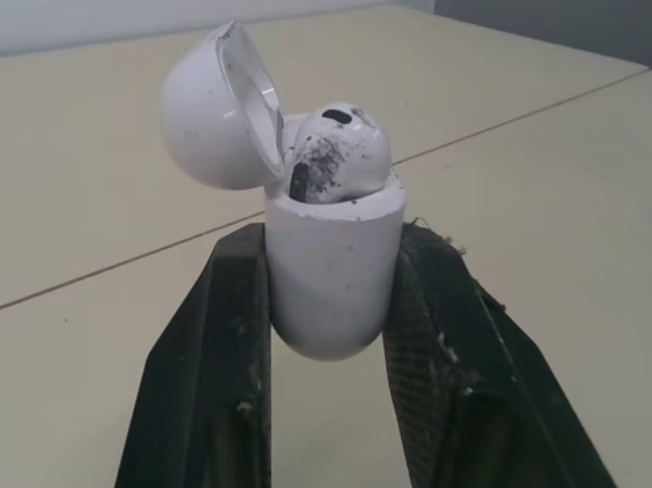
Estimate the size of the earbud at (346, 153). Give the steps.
Real span ≈ 1.4 cm
Opposite edges: (293, 153), (390, 153)
Apparent span = 390 − 293 = 97 px
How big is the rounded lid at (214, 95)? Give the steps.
Real span ≈ 2.0 cm
Opposite edges: (200, 43), (239, 188)
Apparent span = √((239 − 200)² + (188 − 43)²) = 150 px
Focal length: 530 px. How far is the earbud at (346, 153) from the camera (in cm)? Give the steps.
Distance from the camera = focal length × real span / apparent span = 530 × 1.4 / 97 = 7.6 cm
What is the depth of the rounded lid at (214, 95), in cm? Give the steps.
Distance from the camera = focal length × real span / apparent span = 530 × 2.0 / 150 = 7.1 cm
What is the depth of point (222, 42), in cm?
7.1
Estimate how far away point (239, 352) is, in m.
0.062
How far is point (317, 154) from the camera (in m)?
0.071
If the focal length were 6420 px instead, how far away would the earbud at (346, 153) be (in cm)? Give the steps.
Distance from the camera = focal length × real span / apparent span = 6420 × 1.4 / 97 = 92.7 cm
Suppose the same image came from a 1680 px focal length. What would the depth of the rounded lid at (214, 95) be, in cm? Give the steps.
Distance from the camera = focal length × real span / apparent span = 1680 × 2.0 / 150 = 22.4 cm
